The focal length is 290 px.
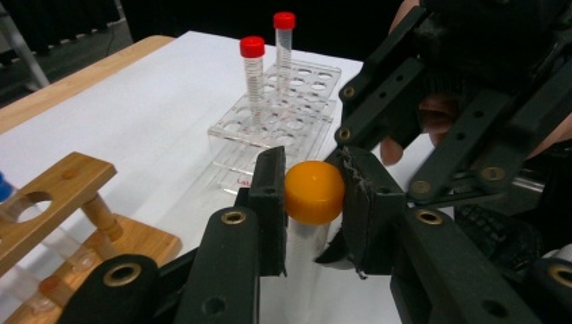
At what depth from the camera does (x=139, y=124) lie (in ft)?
1.197

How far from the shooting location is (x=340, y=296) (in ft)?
0.715

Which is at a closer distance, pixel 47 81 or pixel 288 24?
pixel 288 24

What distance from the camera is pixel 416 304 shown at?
65 mm

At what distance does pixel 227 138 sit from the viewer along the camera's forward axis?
9.53 inches

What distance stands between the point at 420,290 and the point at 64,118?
44.5 centimetres

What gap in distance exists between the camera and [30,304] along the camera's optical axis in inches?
7.36

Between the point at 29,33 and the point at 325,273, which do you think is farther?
the point at 29,33

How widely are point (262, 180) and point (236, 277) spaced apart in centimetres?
3.2

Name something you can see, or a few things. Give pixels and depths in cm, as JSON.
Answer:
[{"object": "orange cap", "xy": [313, 193], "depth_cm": 8.4}]

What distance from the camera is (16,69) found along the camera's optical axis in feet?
5.593

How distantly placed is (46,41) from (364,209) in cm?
249.6

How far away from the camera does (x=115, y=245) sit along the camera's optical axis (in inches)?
8.93

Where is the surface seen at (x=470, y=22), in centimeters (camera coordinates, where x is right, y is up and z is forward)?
(7.4, 5.6, 11.6)

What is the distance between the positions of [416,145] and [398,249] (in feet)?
1.006

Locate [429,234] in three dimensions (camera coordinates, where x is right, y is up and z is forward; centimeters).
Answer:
(3.1, -1.5, 6.3)

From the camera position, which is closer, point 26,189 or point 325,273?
point 26,189

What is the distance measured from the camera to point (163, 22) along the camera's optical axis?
1.324 m
